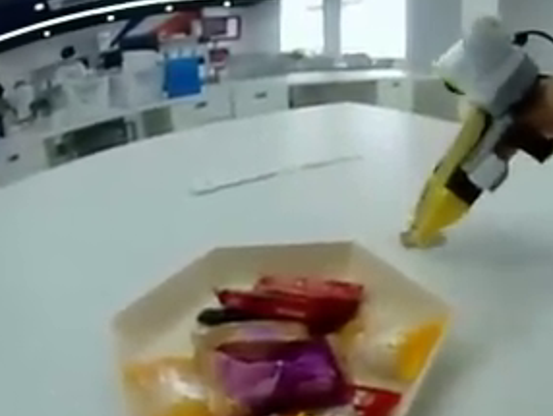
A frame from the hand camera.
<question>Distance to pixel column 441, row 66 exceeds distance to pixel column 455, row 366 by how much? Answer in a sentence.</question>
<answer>With pixel column 455, row 366 set to zero depth, pixel column 441, row 66 sits at 10.3 cm.</answer>
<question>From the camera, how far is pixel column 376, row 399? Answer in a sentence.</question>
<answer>Pixel column 376, row 399 lies at roughly 18.5 cm from the camera.</answer>
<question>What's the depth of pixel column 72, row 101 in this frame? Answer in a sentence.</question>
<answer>Measured from the camera, pixel column 72, row 101 is 214.6 cm away.</answer>
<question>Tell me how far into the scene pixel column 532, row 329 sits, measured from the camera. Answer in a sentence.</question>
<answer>Pixel column 532, row 329 lies at roughly 24.0 cm from the camera.</answer>
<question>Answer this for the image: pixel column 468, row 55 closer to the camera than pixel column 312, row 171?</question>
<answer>Yes.</answer>
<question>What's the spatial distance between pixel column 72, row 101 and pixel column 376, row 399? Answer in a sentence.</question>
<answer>Pixel column 72, row 101 and pixel column 376, row 399 sit about 245.3 cm from each other.</answer>
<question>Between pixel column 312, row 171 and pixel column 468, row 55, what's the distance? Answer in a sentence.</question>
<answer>Pixel column 312, row 171 and pixel column 468, row 55 are 36.0 cm apart.</answer>
